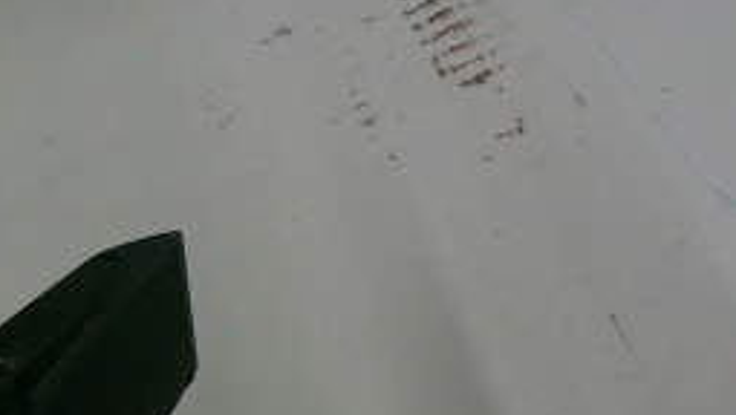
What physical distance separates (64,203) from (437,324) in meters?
0.18

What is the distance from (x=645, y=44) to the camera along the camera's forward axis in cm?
28.6

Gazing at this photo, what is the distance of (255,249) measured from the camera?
26.5 cm

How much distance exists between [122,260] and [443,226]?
183mm

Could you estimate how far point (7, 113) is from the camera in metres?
0.32

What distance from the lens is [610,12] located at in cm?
29.8

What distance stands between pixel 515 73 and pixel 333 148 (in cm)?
9.1

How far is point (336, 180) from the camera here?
0.902 ft

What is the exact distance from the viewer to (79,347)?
68 mm

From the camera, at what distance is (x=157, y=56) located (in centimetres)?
32.7

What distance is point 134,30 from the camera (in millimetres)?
339

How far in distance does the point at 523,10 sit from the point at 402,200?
0.12 m

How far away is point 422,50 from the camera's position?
0.30 metres

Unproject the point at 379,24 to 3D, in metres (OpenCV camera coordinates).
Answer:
(0.006, -0.091, 0.316)

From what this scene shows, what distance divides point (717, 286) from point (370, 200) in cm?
14.0

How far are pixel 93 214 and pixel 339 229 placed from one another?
11.1 cm

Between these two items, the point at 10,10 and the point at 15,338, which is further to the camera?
the point at 10,10

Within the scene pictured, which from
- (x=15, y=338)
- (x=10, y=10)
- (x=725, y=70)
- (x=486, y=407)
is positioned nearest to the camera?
(x=15, y=338)

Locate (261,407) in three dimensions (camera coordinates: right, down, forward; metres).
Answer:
(-0.039, 0.074, 0.232)

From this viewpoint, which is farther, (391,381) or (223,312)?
(223,312)

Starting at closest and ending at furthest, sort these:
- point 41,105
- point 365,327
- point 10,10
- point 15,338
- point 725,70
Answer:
point 15,338, point 365,327, point 725,70, point 41,105, point 10,10

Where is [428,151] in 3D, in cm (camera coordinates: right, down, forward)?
(2.7, -2.5, 27.5)

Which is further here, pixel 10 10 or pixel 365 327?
pixel 10 10
